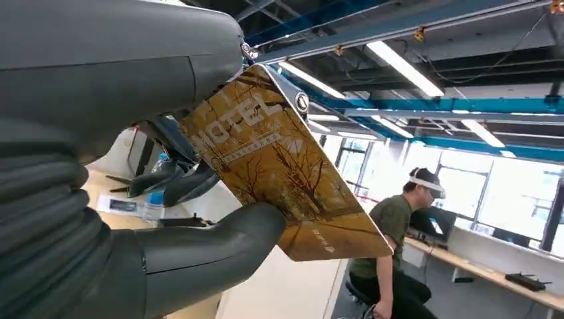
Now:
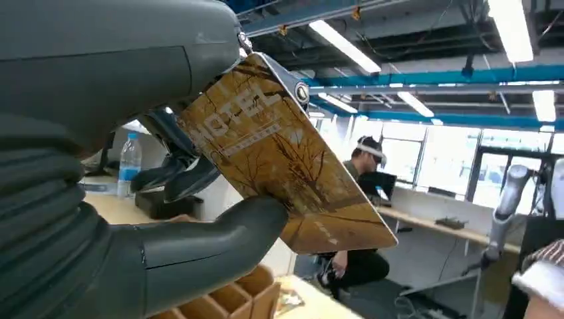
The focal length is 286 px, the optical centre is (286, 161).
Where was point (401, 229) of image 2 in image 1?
[459, 278]
